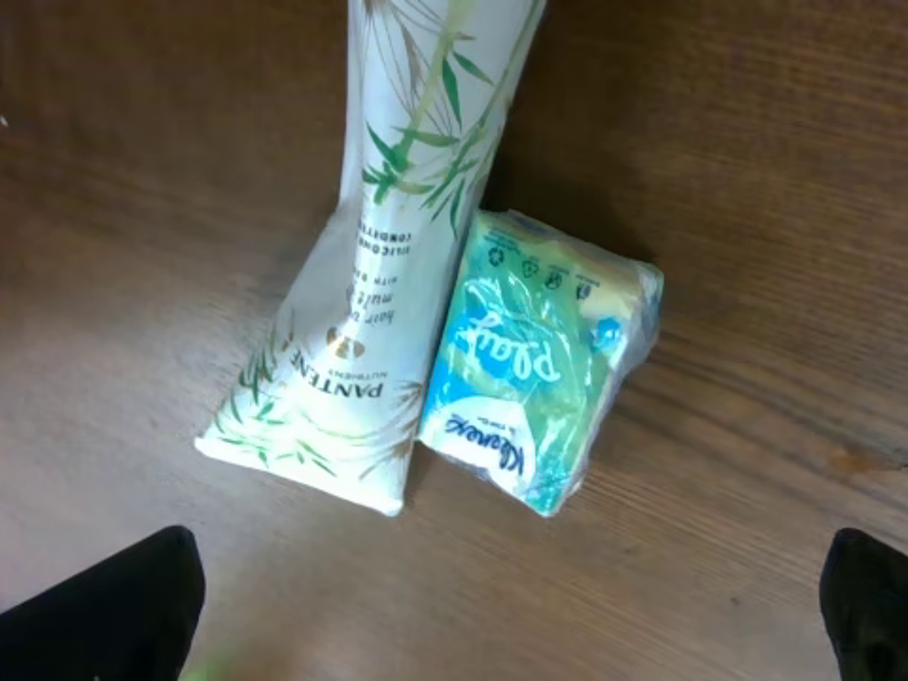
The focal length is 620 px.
Input: If the pale green packet at 549,333 and the white pouch got mixed up and traded places, where would the white pouch sit relative to the pale green packet at 549,333 afterward, right or left?
1) left
2) right
Output: 2
Input: Sorting the white pouch and the pale green packet at 549,333 by pixel x in descending order, which comes first, the white pouch or the pale green packet at 549,333?
1) the white pouch
2) the pale green packet
Output: 2
